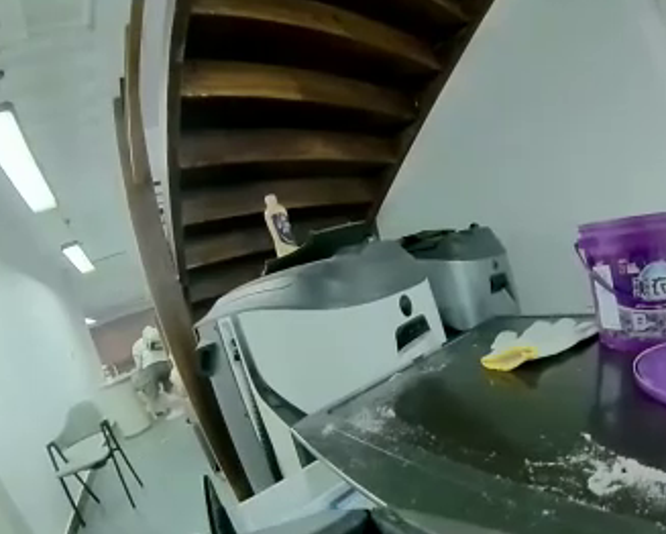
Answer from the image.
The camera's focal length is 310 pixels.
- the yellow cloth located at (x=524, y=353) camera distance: 32.6 centimeters
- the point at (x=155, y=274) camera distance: 147.0 centimeters
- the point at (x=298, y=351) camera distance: 60.4 centimeters
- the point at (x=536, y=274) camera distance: 126.1 centimeters
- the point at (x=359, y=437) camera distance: 28.3 centimeters
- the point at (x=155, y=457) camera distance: 229.7 centimeters
